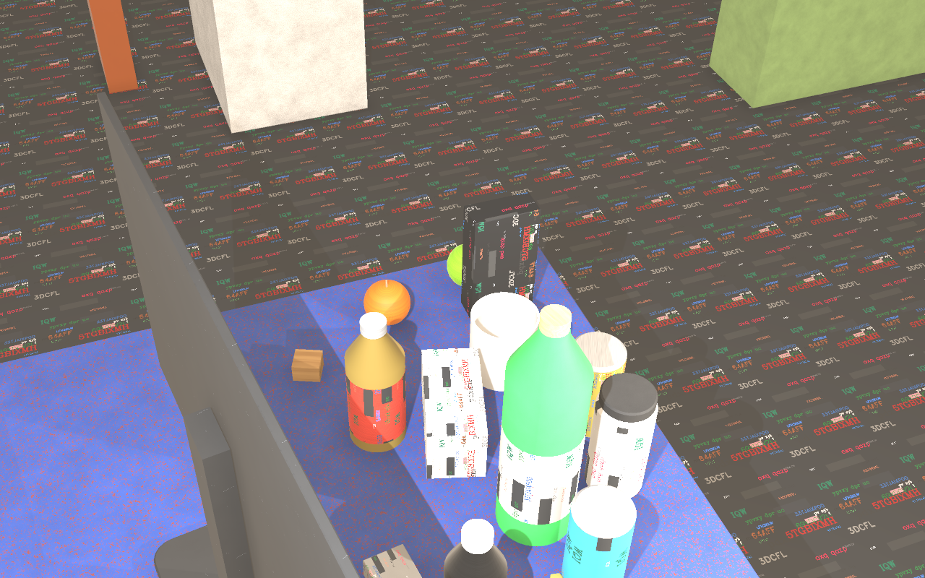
How far into the scene is the surface at x=757, y=40, counting from the camera?
1: 13.1 metres 2: 3.5 metres 3: 6.8 metres
2
How far into the scene is the bottle at x=376, y=386, counting from the camera?
1: 0.7 metres 2: 0.2 metres 3: 1.2 metres 4: 0.3 metres
3
How far into the scene is the mug at x=501, y=324, counting from the camera?
1: 1.4 metres 2: 0.9 metres
1
How far into the scene is the surface at x=609, y=373, counting from the camera?
1: 1.3 metres 2: 2.7 metres
1
